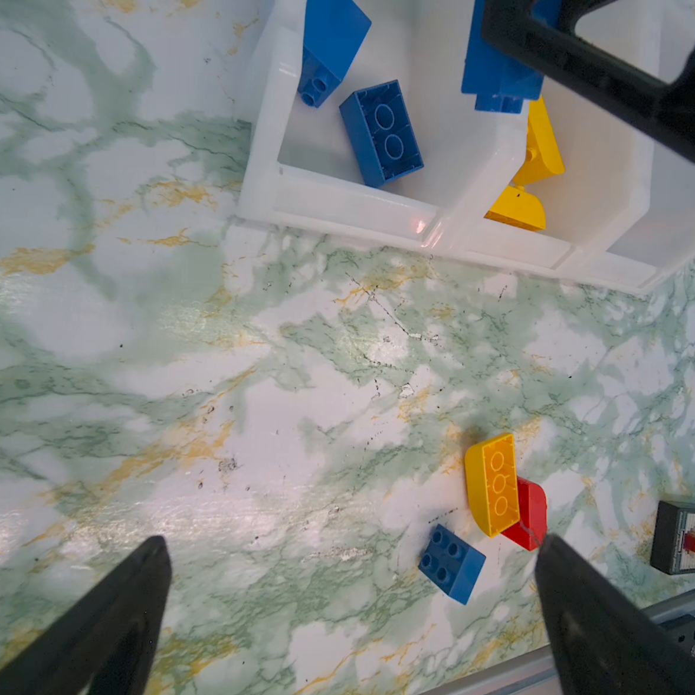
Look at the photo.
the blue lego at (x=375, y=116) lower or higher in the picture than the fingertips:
higher
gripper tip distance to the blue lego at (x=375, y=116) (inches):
8
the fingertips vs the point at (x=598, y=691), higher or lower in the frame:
higher
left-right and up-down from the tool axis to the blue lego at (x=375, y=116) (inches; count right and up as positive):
(1, 3)
